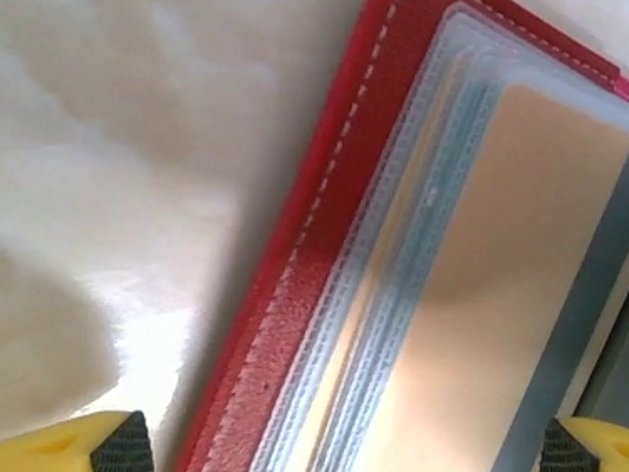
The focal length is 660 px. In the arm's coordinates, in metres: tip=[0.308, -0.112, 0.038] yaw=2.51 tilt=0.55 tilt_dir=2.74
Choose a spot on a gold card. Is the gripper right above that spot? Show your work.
Gold card: at (487, 316)
Spot straight below the gripper: (287, 381)
Error right in the image ≈ 0.036 m
Error up in the image ≈ 0.004 m
Image right, in the arm's axes = (cos(yaw), sin(yaw)) = (cos(2.51), sin(2.51)) = (-0.807, 0.590)
Image up, in the arm's axes = (-sin(yaw), cos(yaw)) = (-0.590, -0.807)
Move = error right × image right + error up × image up = 0.036 × (-0.807, 0.590) + 0.004 × (-0.590, -0.807) = (-0.031, 0.018) m
New position = tip + move = (0.308, -0.112) + (-0.031, 0.018) = (0.277, -0.094) m
Length of the move = √((-0.031)² + 0.018²) = 0.036 m
Lined up (within 0.02 m)? 0.036 ≥ 0.02, so no
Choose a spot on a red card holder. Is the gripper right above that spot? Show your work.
Red card holder: at (302, 301)
Spot straight below the gripper: (287, 381)
Error right in the image ≈ 0.003 m
Error up in the image ≈ 0.013 m
Image right, in the arm's axes = (cos(yaw), sin(yaw)) = (cos(2.51), sin(2.51)) = (-0.807, 0.590)
Image up, in the arm's axes = (-sin(yaw), cos(yaw)) = (-0.590, -0.807)
Move = error right × image right + error up × image up = 0.003 × (-0.807, 0.590) + 0.013 × (-0.590, -0.807) = (-0.010, -0.009) m
New position = tip + move = (0.308, -0.112) + (-0.010, -0.009) = (0.298, -0.121) m
Length of the move = √((-0.010)² + (-0.009)²) = 0.013 m
Lined up (within 0.02 m)? 0.013 < 0.02, so yes
